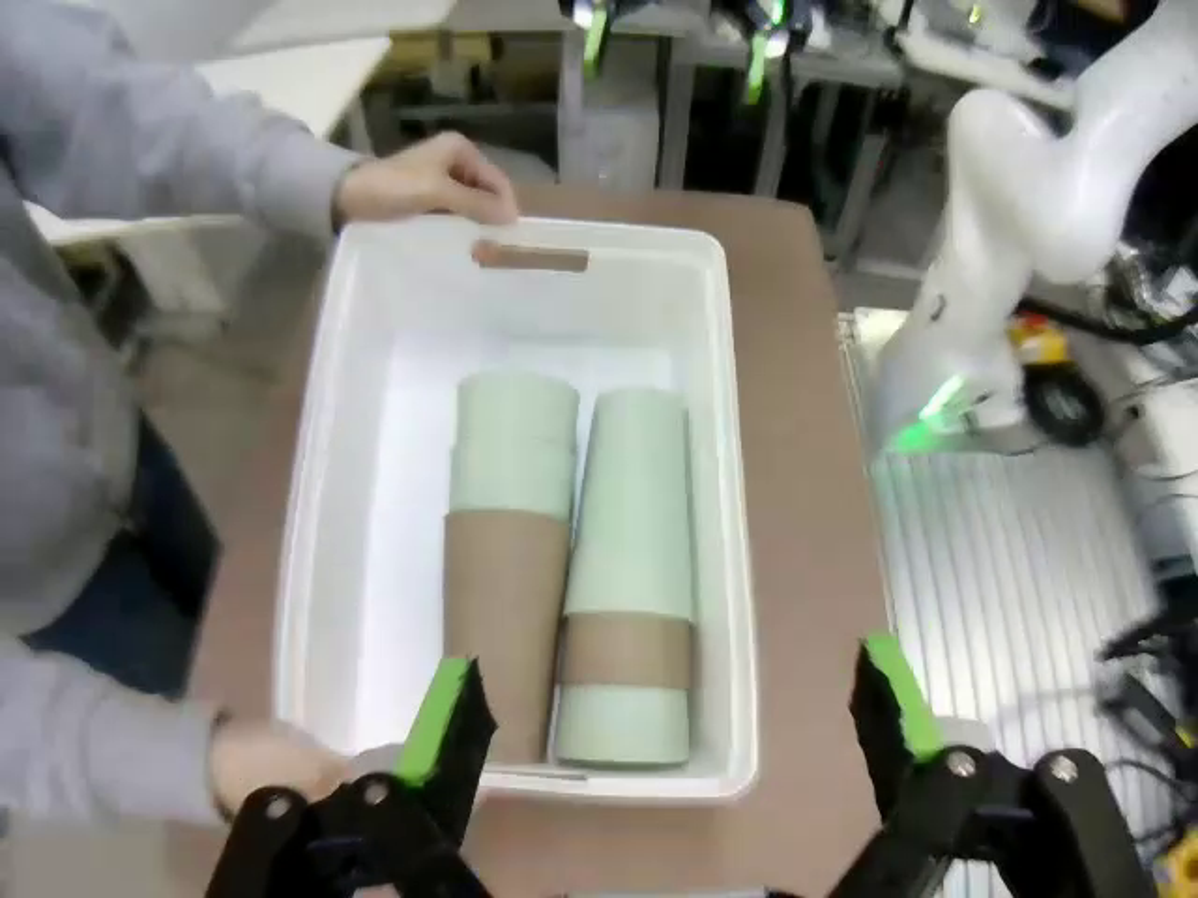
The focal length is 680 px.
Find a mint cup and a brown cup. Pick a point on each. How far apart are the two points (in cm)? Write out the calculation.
Mint cup: at (629, 565), depth ≈ 40.6 cm
Brown cup: at (506, 556), depth ≈ 40.4 cm
Difference across the image ≈ 7.5 cm
Depth difference = 40.6 - 40.4 = 0.2 cm
Distance = √(difference across the image² + depth difference²) = √(7.5² + 0.2²) = 7.5 cm
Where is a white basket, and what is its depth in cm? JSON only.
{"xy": [418, 318], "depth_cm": 49.7}
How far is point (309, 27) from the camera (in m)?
1.451
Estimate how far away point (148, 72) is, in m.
0.356
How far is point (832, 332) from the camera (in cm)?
72.2
